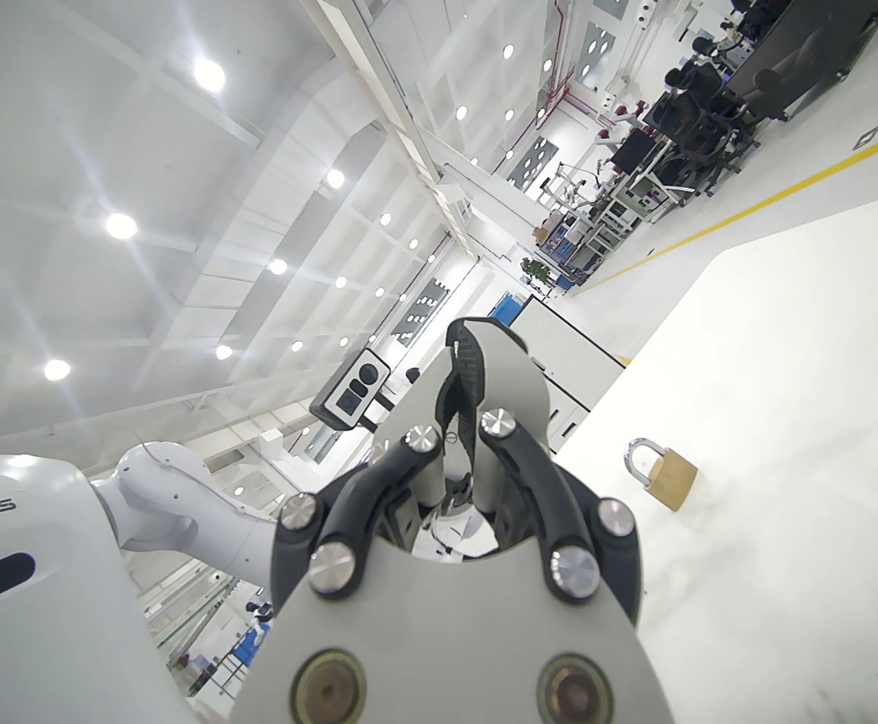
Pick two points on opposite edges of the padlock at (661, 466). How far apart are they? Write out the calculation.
Real size ~ 4.3 cm
Opposite edges: (645, 488), (673, 450)
Apparent size = sqrt((673 - 645)**2 + (488 - 450)**2) = 47 px
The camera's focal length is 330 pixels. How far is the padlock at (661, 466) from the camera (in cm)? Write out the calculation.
Distance = focal length * real size / apparent size = 330 * 4.3 / 47 = 30.2 cm
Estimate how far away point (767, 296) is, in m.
0.347
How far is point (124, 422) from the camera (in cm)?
327.4
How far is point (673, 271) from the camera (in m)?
2.882
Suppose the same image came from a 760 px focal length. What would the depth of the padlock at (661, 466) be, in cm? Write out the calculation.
Distance = focal length * real size / apparent size = 760 * 4.3 / 47 = 69.5 cm
